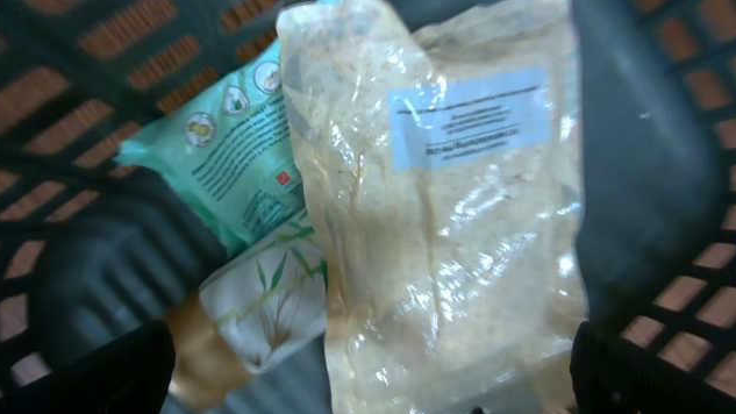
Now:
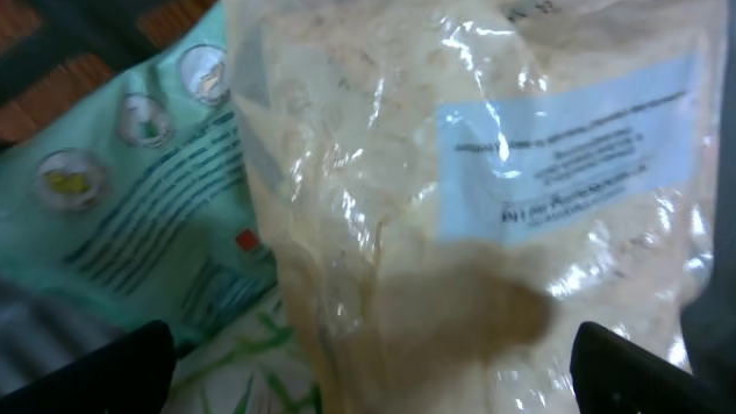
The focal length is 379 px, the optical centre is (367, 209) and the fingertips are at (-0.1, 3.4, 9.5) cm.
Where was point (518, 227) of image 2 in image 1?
[437, 159]
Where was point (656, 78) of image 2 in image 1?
[511, 78]
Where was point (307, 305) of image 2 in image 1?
[320, 205]
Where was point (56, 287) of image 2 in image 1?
[187, 187]
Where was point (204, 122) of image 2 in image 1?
[263, 104]
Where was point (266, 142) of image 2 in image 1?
[300, 110]
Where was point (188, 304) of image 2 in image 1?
[246, 215]
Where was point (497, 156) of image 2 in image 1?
[419, 116]
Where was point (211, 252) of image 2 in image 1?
[260, 185]
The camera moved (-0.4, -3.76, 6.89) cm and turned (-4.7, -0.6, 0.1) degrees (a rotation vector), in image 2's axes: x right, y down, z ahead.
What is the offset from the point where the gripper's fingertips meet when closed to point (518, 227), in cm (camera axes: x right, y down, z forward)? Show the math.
Match in image 1: (437, 159)
Lens distortion: small
Corrected for the turn = (437, 159) rotated by (4.7, 0.6, -0.1) degrees = (442, 127)
Parallax in y = 127 - 227 = -100 px
Pixels from centre = 127 - 209 = -82 px
Depth = (focal length * move down - pixels from centre * move ahead) / parallax = (379 * (-3.76) - (-82) * 6.89) / (-100) = (-1425.04 - (-564.98)) / (-100) = -860.06 / (-100) = 8.6 cm
Right of the camera = (x - centre x) * depth / focal length = (518 - 367) * 8.6 / 379 = 3.4 cm
Down from the camera = (y - centre y) * depth / focal length = (227 - 209) * 8.6 / 379 = 0.4 cm
Offset = (right, down, depth) - fingertips = (3.4, 0.4, 8.6) - (-0.1, 3.4, 9.5) = (3.5, -3.0, -0.9) cm
Between the fingers? no
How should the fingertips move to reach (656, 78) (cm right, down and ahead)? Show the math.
Match in image 1: (511, 78)
Lens distortion: small
Corrected for the turn = (511, 78) rotated by (4.7, 0.6, -0.1) degrees = (520, 41)
Parallax in x = 520 - 656 = -136 px
Pixels from centre = 520 - 367 = 153 px
Depth = (focal length * move right - pixels from centre * move ahead) / parallax = (379 * (-0.4) - 153 * 6.89) / (-136) = (-151.6 - 1054.17) / (-136) = -1205.77 / (-136) = 8.9 cm
Right of the camera = (x - centre x) * depth / focal length = (656 - 367) * 8.9 / 379 = 6.8 cm
Down from the camera = (y - centre y) * depth / focal length = (78 - 209) * 8.9 / 379 = -3.1 cm
Offset = (right, down, depth) - fingertips = (6.8, -3.1, 8.9) - (-0.1, 3.4, 9.5) = (6.9, -6.5, -0.6) cm
Between the fingers? no
